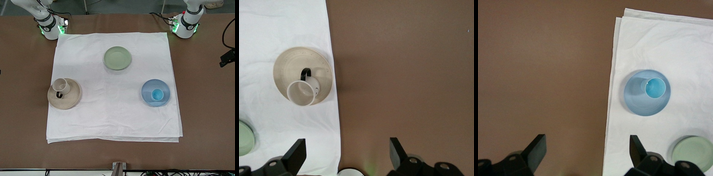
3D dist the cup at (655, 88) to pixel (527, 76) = 523 mm.
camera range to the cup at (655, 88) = 556 mm.
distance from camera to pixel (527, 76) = 590 mm.
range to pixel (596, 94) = 607 mm.
